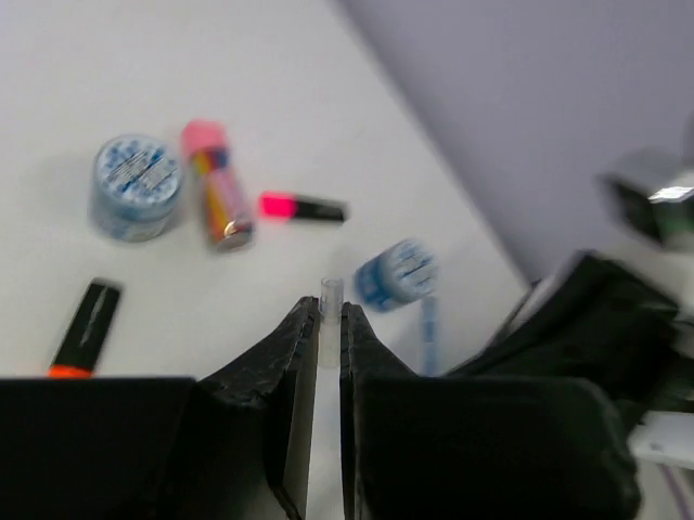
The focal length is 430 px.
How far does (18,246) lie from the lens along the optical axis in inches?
12.85

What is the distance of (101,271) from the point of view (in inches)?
13.83

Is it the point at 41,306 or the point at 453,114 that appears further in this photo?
the point at 453,114

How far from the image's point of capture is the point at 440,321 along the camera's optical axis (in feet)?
1.750

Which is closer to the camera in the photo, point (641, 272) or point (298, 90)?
point (641, 272)

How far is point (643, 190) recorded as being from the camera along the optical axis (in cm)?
19.4

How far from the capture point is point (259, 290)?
420mm

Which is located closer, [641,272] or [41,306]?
[641,272]

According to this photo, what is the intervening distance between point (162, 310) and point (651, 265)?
350 mm

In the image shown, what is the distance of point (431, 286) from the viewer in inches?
17.51

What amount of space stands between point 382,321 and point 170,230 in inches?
9.58

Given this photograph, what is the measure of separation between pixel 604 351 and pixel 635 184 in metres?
0.082

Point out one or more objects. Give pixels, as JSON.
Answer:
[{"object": "thin clear pen", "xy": [330, 290]}]

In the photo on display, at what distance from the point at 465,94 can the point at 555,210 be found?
0.713 ft

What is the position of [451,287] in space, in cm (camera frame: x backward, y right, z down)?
(-56.6, 13.9, 3.1)

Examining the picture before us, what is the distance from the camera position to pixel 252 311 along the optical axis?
40.8 centimetres

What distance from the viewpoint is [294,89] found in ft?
1.785

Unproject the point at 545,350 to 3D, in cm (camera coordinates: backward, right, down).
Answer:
(-22.2, 10.4, 4.5)
